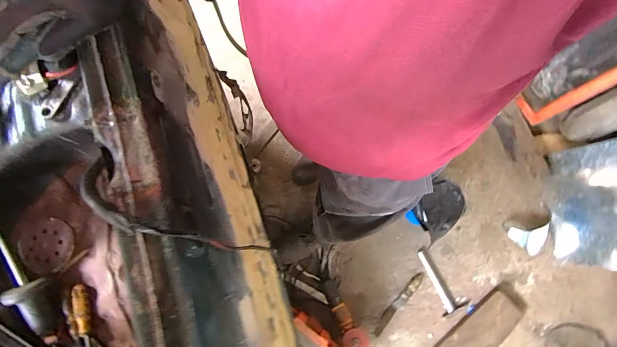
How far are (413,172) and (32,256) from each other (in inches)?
32.62

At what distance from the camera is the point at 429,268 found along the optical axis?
136.5 centimetres

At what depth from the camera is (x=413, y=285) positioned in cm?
133.8

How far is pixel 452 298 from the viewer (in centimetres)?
133.7

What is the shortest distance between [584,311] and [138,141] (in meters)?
1.78

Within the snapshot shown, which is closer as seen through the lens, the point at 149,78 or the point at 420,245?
the point at 149,78

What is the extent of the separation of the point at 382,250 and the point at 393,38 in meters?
1.27

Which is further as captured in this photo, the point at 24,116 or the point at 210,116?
the point at 24,116

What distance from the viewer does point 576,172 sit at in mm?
1389

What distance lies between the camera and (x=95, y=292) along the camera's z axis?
2.229 feet

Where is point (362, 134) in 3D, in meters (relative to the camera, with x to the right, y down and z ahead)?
(0.062, -0.045, 0.375)

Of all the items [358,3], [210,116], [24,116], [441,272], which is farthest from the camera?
[441,272]

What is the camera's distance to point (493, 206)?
4.793 feet

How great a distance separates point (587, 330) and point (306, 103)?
1.70m

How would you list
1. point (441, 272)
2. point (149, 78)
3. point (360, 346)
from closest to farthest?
point (149, 78) → point (360, 346) → point (441, 272)

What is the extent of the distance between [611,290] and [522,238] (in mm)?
391

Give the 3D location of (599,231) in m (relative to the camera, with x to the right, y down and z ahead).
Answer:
(1.170, 0.236, 1.313)

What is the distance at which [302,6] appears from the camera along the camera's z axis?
255 millimetres

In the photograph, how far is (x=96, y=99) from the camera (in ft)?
1.18

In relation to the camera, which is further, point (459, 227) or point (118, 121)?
point (459, 227)

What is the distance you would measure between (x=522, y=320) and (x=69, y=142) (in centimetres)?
167.1

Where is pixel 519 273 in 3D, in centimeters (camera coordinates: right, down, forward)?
(90.3, 42.8, 138.9)

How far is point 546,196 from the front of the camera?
1.46 m
